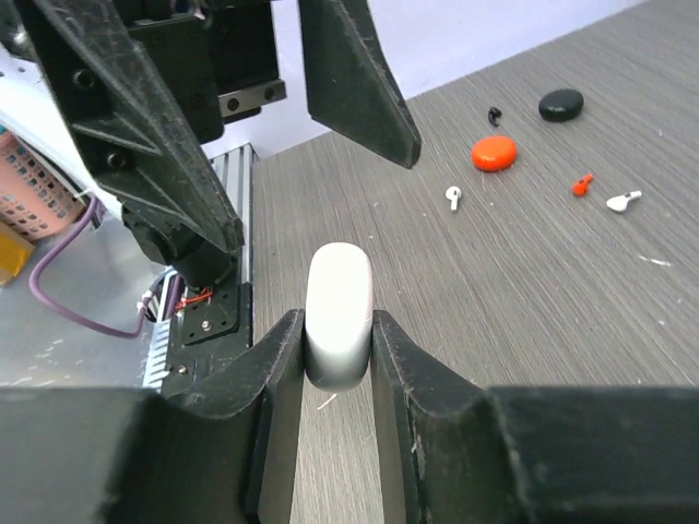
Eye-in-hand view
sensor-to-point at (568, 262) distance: 381 mm
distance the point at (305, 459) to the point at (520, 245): 276 mm
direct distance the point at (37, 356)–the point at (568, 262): 640 mm
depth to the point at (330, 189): 581 mm
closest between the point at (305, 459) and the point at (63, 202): the point at (305, 459)
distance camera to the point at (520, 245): 412 mm
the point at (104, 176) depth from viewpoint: 163 mm
